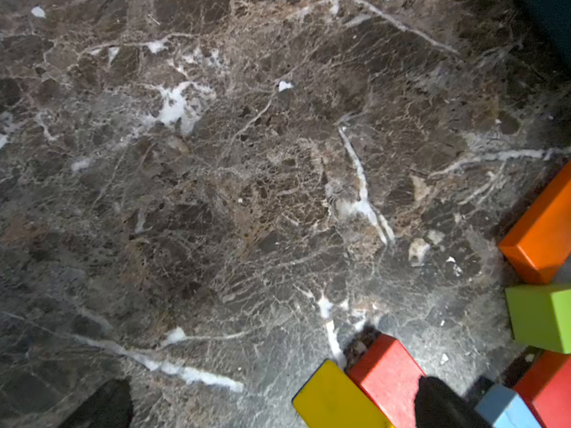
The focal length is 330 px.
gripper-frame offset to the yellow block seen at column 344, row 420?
Right: 3.6 cm, down: 6.7 cm and forward: 3.3 cm

